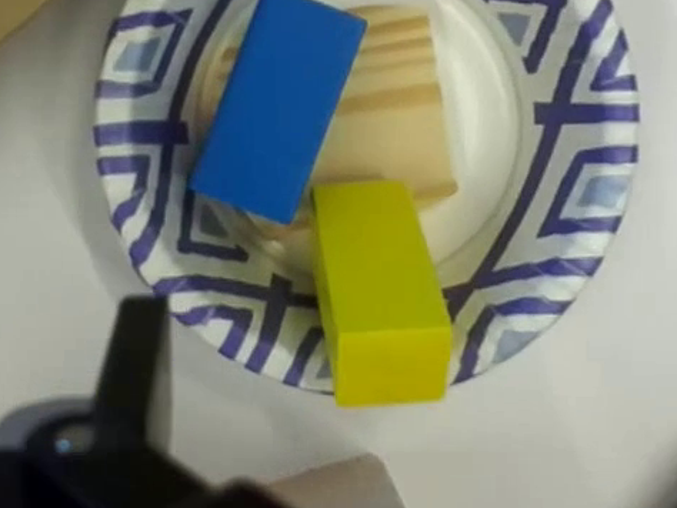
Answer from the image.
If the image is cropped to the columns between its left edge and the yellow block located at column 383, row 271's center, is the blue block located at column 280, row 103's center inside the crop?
yes
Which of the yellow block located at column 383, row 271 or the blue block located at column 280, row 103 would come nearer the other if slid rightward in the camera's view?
the blue block
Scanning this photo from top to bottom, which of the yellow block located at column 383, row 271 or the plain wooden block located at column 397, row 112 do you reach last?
the yellow block
